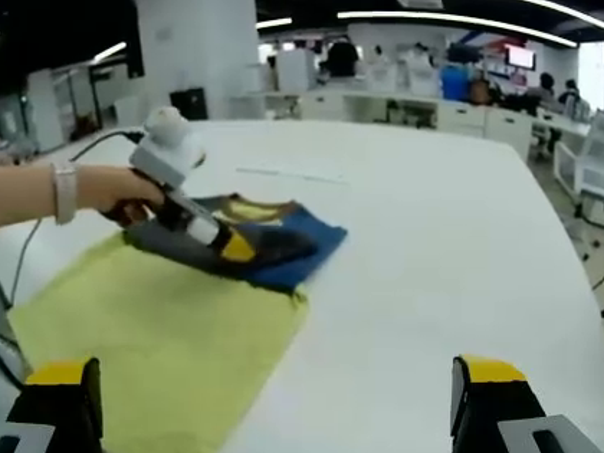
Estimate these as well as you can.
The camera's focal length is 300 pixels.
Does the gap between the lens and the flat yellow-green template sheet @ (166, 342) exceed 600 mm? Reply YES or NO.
NO

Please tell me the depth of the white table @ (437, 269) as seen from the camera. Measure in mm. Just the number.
359

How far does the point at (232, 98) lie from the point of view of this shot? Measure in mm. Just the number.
3069

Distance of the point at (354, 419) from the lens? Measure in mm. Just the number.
203

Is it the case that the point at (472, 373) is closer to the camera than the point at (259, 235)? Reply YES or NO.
YES

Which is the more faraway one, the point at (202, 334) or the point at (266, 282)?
point at (266, 282)

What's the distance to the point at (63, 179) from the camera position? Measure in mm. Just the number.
227

